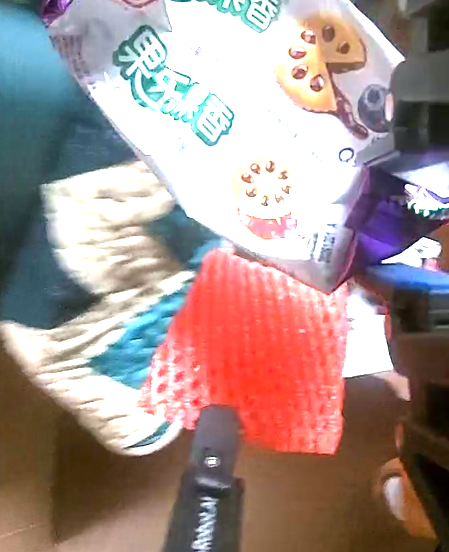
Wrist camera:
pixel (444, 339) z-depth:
75 mm
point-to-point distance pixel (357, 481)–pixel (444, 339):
647 mm
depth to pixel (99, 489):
938 mm
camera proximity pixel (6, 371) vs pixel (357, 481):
Pixel (357, 481)
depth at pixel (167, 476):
833 mm
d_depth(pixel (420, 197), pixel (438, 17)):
48 mm
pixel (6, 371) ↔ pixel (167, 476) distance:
351 mm
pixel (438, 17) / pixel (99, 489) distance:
1024 mm
